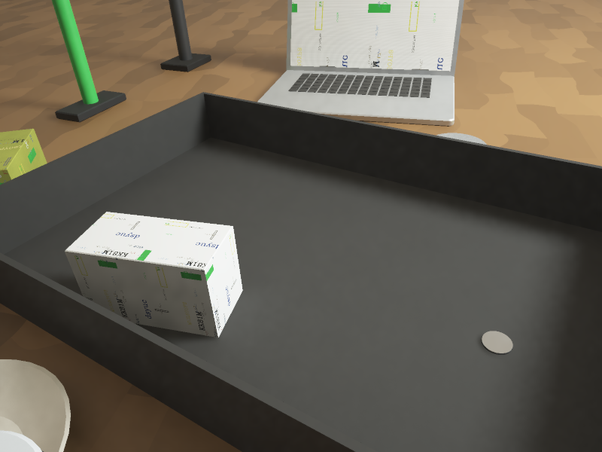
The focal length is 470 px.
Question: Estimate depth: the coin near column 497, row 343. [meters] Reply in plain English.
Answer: Approximately 0.389 metres.

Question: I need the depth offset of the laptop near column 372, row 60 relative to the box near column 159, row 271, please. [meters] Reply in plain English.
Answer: Around 0.590 metres, I think.

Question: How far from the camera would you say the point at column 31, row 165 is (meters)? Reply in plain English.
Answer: The camera is 0.609 metres from the point at column 31, row 165.

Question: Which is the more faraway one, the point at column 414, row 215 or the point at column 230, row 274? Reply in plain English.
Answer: The point at column 414, row 215 sits farther back.

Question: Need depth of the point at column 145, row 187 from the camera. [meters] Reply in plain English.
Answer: About 0.634 metres from the camera.

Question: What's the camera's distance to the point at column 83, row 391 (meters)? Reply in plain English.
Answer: The camera is 0.373 metres from the point at column 83, row 391.

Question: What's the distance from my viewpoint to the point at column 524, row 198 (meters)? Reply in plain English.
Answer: Estimated at 0.537 metres.

